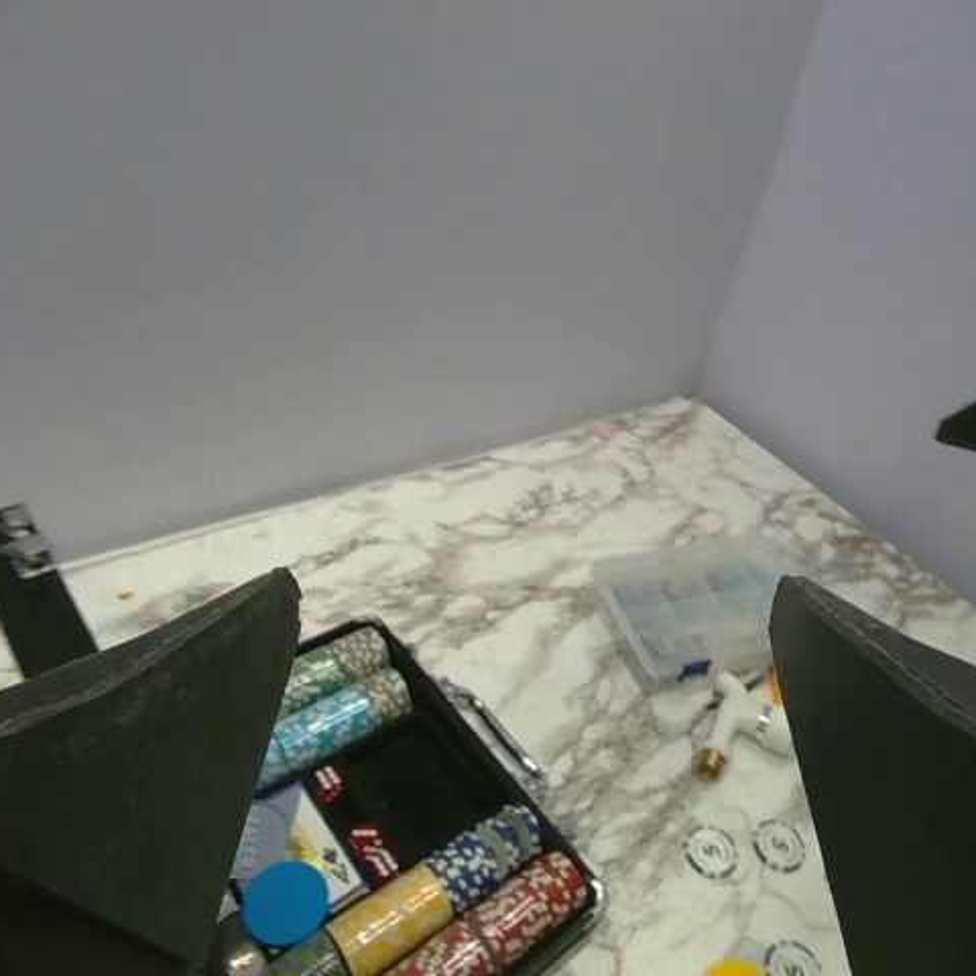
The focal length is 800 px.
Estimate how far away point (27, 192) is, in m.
0.51
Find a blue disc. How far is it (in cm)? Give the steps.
Location: (283, 909)
Edges: (242, 904), (326, 904)
Apparent size = 326 - 242 = 84 px
Actual size ≈ 4.9 cm
Depth = focal length × actual size / apparent size = 800 × 4.9 / 84 = 46.7 cm
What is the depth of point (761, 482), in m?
0.99
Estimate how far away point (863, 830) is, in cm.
10.4
